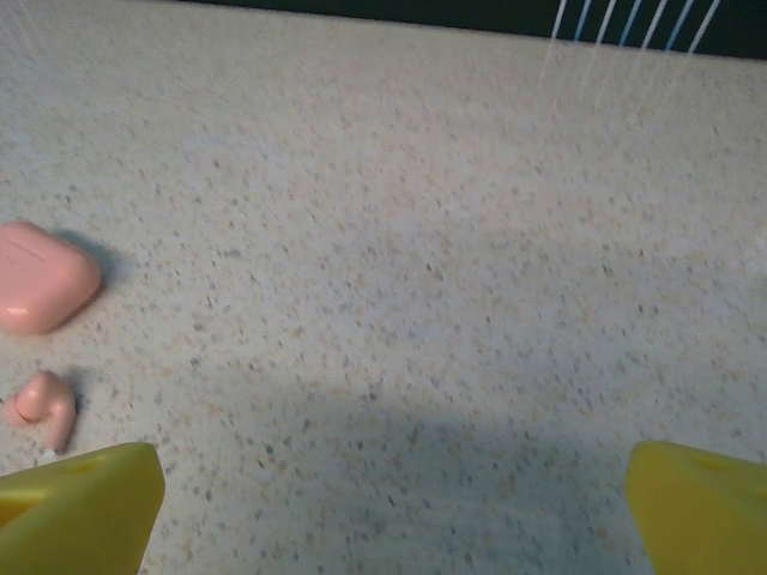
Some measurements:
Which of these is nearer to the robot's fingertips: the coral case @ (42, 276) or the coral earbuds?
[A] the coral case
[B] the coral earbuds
B
